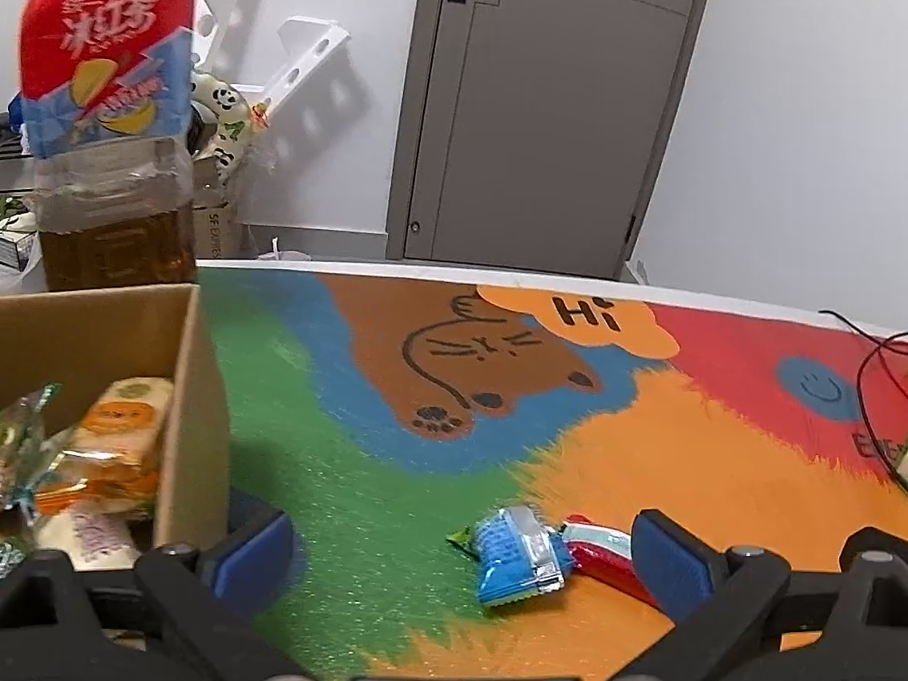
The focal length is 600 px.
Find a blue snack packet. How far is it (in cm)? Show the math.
Pixel: (525, 559)
Opposite edges: (480, 561), (563, 541)
Size in pixels = √((563 - 480)² + (561 - 541)²) = 85 px
Actual size ≈ 3.8 cm
Depth = focal length · actual size / size in pixels = 600 · 3.8 / 85 = 26.8 cm
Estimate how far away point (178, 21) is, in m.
0.254
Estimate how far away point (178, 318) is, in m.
0.239
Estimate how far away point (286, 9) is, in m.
1.411
